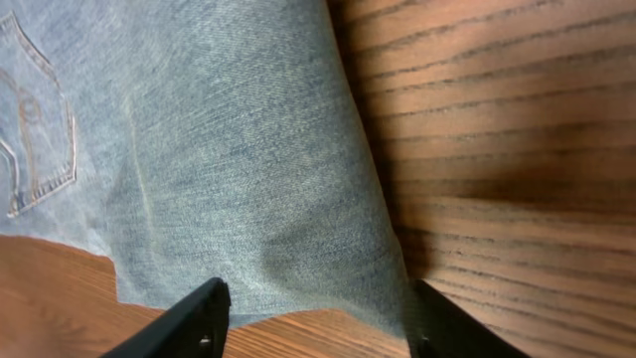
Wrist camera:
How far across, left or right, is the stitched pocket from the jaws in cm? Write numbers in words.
Left by twenty-two centimetres.
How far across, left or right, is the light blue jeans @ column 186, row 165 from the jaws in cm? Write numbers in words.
Left by six centimetres.
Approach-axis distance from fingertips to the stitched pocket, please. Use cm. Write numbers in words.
Seventeen centimetres.
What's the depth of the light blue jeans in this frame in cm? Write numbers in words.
Fifteen centimetres.
